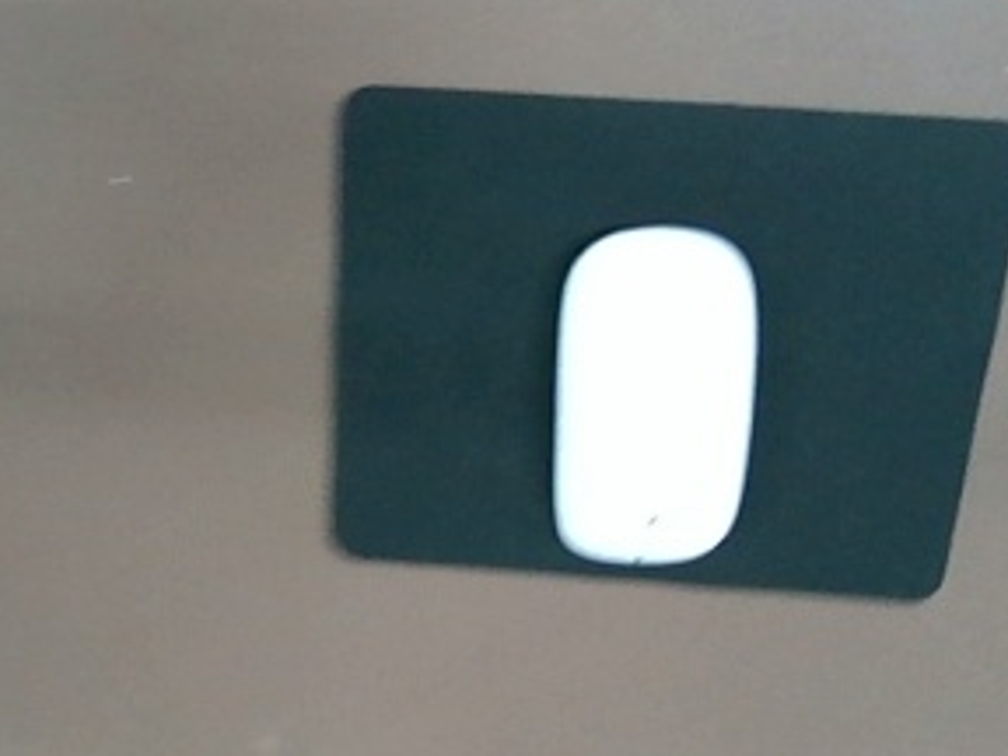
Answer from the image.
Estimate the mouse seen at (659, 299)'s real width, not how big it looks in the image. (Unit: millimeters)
approx. 63 millimeters
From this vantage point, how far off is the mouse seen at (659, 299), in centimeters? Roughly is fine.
approx. 42 centimeters
